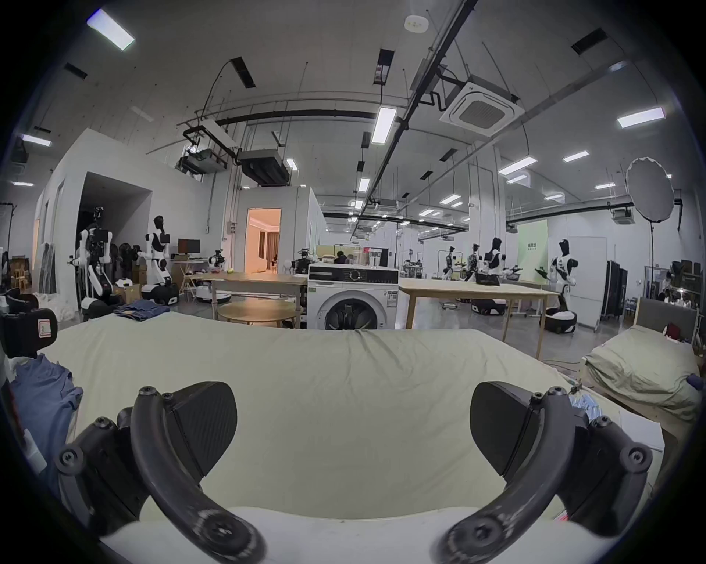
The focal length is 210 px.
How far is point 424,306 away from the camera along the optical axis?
4354 millimetres

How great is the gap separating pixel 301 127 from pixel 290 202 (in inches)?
102.04

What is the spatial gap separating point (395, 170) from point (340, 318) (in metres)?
9.067

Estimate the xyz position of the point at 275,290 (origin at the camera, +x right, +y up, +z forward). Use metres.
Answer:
(-0.546, -0.059, 1.404)

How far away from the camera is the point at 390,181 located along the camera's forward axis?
8.921 m

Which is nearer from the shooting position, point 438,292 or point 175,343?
point 175,343

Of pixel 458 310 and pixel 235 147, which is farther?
pixel 235 147

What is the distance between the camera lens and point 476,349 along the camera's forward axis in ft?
2.303

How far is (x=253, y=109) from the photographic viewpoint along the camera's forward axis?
3.993m

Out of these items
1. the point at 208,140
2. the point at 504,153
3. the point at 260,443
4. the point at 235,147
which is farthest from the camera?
the point at 504,153

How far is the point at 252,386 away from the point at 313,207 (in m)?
6.857

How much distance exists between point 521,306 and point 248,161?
7.372 m

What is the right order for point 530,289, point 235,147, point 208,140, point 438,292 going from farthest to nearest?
1. point 235,147
2. point 208,140
3. point 530,289
4. point 438,292

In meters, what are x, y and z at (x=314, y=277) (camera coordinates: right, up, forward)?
(-0.240, 0.028, 1.283)

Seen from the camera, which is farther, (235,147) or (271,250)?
(271,250)

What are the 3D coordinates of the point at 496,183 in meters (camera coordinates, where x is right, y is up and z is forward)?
(4.674, 3.228, 5.283)

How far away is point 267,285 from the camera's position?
138.0 centimetres

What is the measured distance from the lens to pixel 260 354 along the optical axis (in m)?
0.610

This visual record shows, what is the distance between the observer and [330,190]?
28.826 feet

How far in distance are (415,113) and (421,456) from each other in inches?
262.23

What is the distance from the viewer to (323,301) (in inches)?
51.23

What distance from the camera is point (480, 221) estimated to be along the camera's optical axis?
5.493 meters

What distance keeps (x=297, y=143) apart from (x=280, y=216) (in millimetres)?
3057
